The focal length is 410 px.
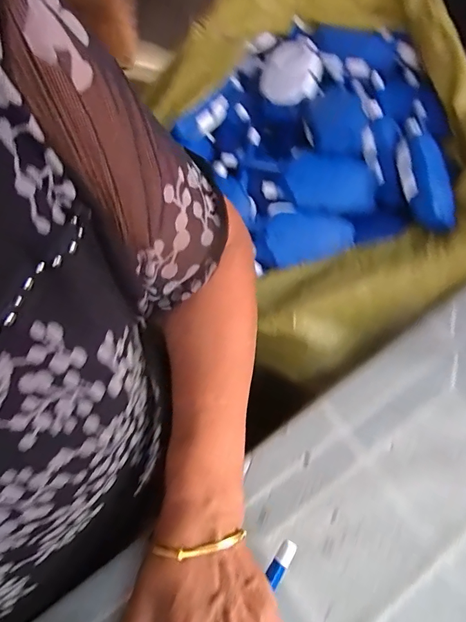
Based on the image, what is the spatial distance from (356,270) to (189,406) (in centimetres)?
22.4

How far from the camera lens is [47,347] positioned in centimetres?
18.5

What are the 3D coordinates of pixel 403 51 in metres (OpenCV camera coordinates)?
(0.222, -0.337, 0.532)

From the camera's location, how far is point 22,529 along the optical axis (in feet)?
0.69

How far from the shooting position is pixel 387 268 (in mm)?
404

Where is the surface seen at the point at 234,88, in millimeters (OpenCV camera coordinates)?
(2, -278, 512)

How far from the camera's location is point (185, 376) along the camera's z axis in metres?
0.29

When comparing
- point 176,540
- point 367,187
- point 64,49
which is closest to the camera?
point 64,49

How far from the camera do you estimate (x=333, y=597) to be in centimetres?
28.9

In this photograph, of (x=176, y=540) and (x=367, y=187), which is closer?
(x=176, y=540)

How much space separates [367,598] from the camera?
293 millimetres

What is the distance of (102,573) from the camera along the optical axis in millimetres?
297

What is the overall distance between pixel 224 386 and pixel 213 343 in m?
0.03

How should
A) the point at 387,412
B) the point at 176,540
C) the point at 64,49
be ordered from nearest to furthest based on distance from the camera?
the point at 64,49, the point at 176,540, the point at 387,412

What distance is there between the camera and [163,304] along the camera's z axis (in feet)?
1.00

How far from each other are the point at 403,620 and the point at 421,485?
9.3 centimetres

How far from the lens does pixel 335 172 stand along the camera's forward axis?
0.44m

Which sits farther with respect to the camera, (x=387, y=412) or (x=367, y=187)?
(x=367, y=187)

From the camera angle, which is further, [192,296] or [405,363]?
[405,363]

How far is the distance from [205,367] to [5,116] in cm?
18.8

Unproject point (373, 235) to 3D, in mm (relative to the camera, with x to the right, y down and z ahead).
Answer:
(150, -80, 437)

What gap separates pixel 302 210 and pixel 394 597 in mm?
346

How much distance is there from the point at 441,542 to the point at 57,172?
0.36m
